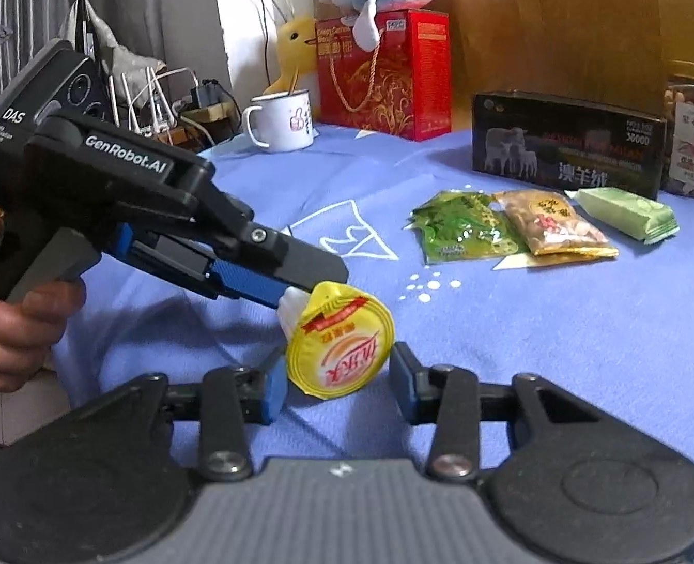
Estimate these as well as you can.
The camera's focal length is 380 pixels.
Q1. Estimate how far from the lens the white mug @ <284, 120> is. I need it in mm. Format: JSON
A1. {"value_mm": 489}

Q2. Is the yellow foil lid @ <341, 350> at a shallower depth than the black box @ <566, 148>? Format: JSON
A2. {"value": true}

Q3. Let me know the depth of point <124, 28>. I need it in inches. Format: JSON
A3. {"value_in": 36.3}

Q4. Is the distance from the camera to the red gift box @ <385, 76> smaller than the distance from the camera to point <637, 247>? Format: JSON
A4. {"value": false}

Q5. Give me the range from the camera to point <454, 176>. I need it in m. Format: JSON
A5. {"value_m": 0.345}

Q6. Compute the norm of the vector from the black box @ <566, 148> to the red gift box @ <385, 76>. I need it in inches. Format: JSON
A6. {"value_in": 11.6}

